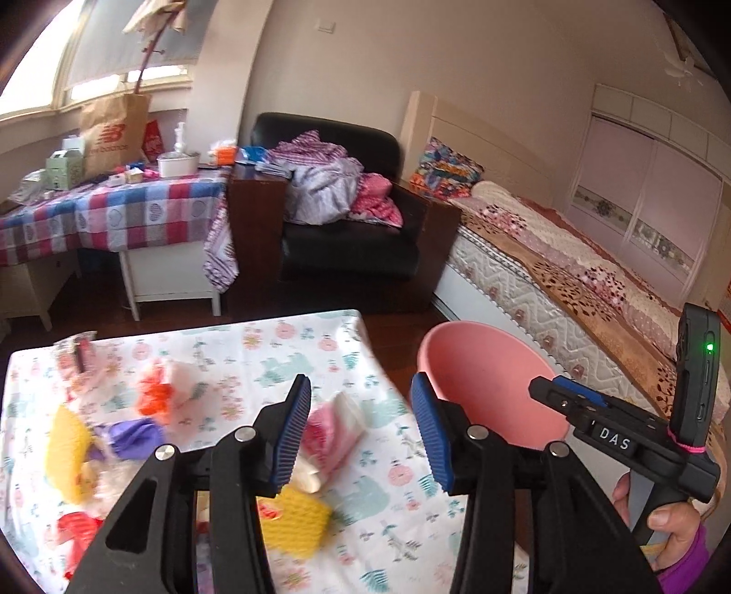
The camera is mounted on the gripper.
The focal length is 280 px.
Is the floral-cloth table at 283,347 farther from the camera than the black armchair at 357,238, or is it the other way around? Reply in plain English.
Measured from the camera, the farther of the floral-cloth table at 283,347 and the black armchair at 357,238 is the black armchair.
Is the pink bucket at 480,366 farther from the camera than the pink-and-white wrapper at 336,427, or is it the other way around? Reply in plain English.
Measured from the camera, the farther of the pink bucket at 480,366 and the pink-and-white wrapper at 336,427 is the pink bucket.
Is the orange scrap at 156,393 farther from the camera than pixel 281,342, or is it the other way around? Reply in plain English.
Measured from the camera, the farther of the orange scrap at 156,393 and pixel 281,342 is pixel 281,342.
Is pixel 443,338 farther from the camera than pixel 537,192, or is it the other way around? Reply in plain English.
Measured from the camera, the farther of pixel 443,338 and pixel 537,192 is pixel 537,192.
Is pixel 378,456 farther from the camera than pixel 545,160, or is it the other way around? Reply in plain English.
Measured from the camera, the farther of pixel 378,456 and pixel 545,160 is pixel 545,160.
